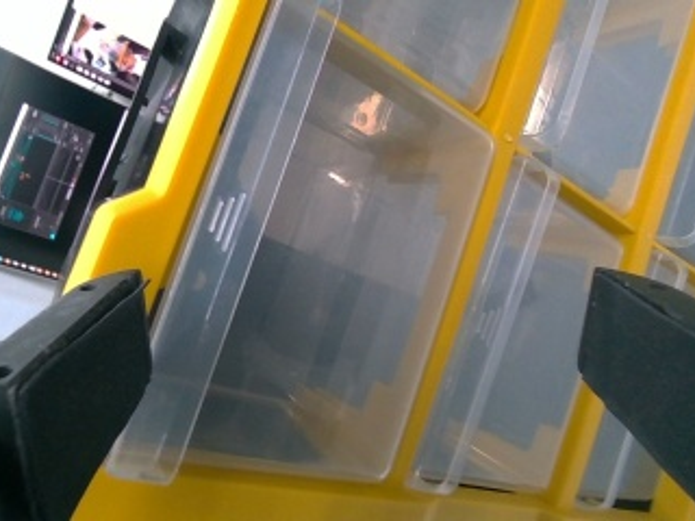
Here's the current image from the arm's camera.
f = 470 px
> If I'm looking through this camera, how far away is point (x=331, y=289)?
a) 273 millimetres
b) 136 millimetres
b
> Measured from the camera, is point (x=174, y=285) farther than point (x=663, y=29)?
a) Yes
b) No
b
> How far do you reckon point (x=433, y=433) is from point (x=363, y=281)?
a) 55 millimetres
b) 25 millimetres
a
